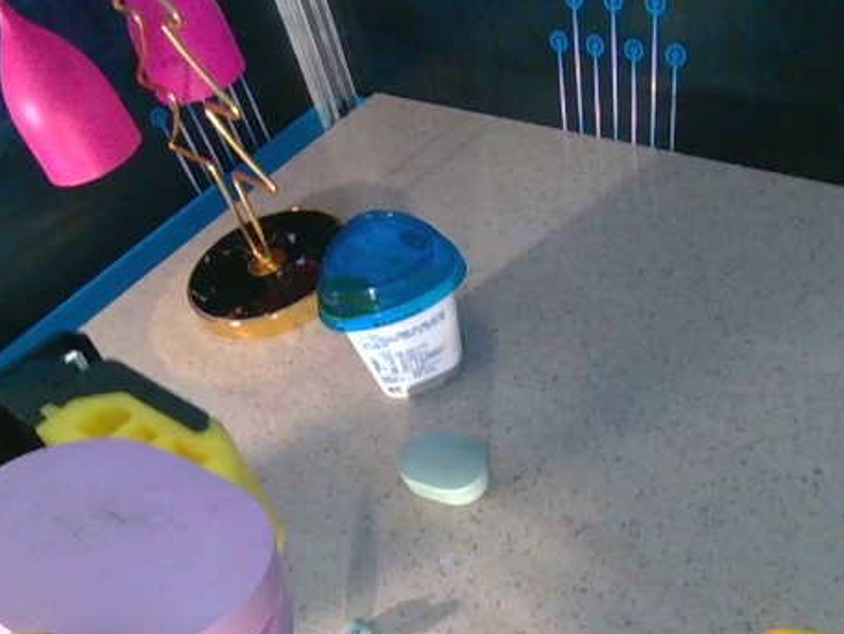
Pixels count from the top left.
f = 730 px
I'm curious how wide the mint case seen at [442, 468] is.
My estimate is 5.6 cm.
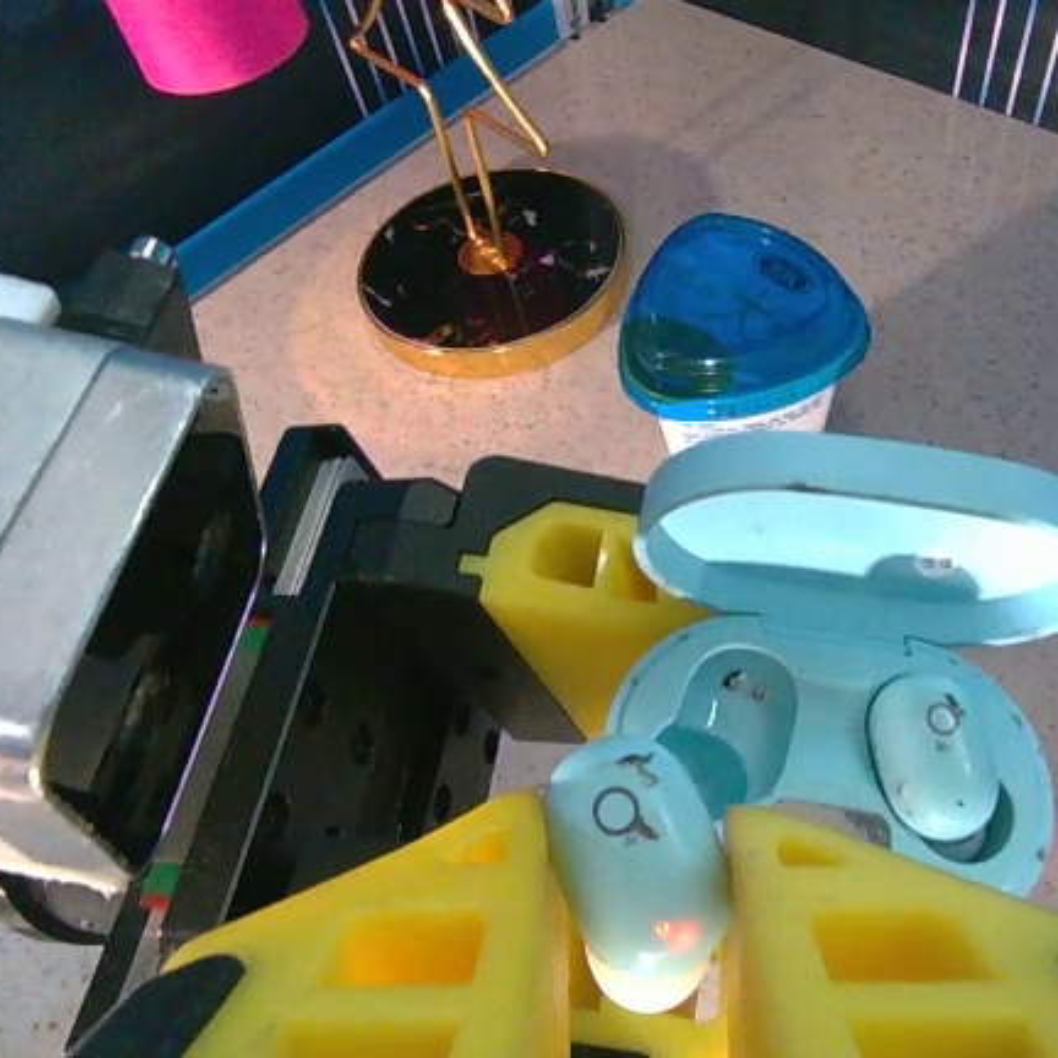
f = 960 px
I'm curious how wide the seated earbud seen at [924, 748] is.
My estimate is 1.4 cm.
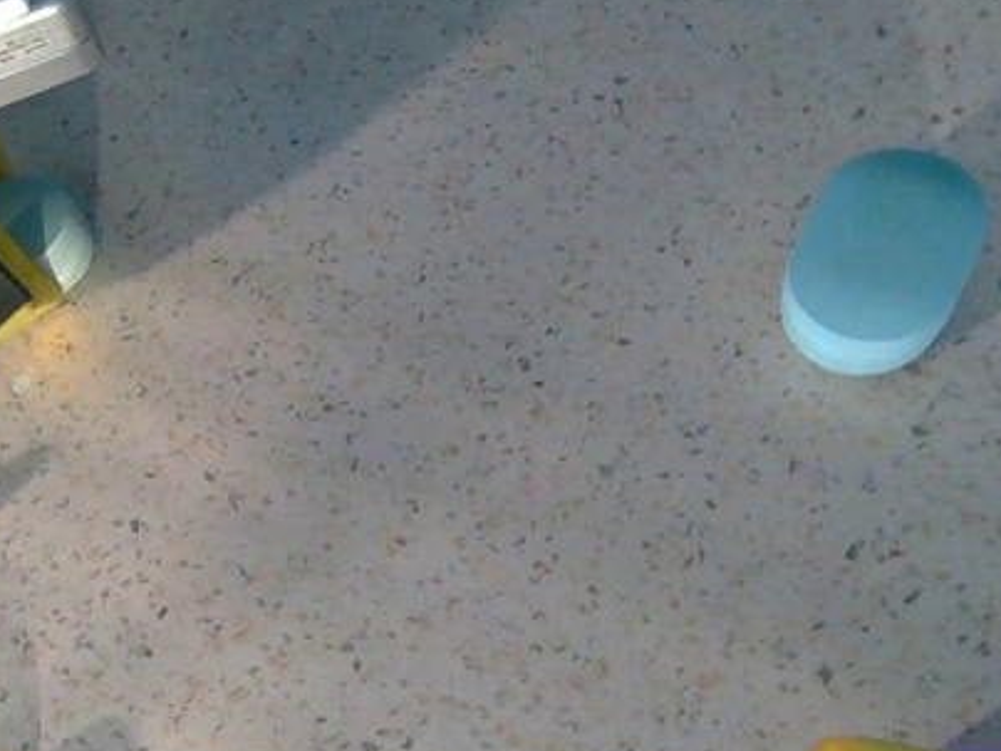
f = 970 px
I'm curious how wide the blue case seen at [888, 256] is.
My estimate is 4.0 cm.
